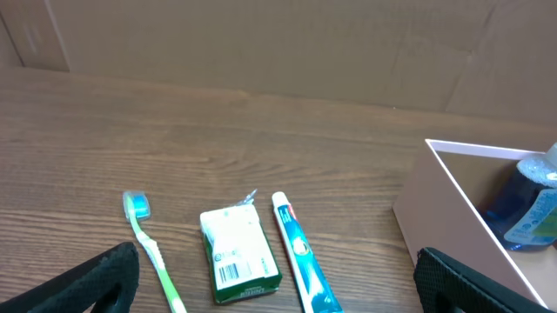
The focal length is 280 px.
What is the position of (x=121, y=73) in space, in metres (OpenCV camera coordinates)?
(-0.324, -0.173, 0.576)

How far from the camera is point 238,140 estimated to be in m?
0.441

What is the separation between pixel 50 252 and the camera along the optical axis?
0.839 feet

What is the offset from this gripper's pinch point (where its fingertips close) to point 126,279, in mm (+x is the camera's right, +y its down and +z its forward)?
(-47, 5, -8)

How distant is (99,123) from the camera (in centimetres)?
43.7

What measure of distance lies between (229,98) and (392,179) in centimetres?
33.9

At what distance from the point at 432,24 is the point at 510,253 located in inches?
16.12

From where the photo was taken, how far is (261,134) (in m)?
0.464

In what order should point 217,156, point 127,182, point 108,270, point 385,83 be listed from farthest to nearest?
point 385,83 > point 217,156 > point 127,182 > point 108,270

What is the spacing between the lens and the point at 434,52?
0.547 meters

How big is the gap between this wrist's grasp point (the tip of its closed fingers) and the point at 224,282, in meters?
0.150

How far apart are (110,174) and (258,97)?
1.050 feet

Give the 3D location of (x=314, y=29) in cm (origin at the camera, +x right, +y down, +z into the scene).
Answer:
(6.5, -24.0, 52.5)

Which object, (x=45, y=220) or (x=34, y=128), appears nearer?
(x=45, y=220)

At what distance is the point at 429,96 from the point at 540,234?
38.1 centimetres

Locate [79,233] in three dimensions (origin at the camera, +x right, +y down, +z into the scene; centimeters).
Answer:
(-19.6, 7.5, 27.5)

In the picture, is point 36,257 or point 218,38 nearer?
point 36,257

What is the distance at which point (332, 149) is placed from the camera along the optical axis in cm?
45.2

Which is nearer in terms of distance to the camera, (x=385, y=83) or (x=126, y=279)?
(x=126, y=279)

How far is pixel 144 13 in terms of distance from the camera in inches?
20.09

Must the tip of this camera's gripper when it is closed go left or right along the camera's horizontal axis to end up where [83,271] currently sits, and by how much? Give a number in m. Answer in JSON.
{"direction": "left", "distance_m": 0.049}

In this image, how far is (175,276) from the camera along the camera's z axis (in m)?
0.251

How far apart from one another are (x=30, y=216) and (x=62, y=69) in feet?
1.391

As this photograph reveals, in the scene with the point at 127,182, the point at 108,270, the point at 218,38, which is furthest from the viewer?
the point at 218,38

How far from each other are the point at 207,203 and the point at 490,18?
590mm

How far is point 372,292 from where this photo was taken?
0.260 meters

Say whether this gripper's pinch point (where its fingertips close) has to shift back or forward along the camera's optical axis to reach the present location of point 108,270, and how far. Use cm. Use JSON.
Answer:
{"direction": "back", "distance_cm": 1.7}
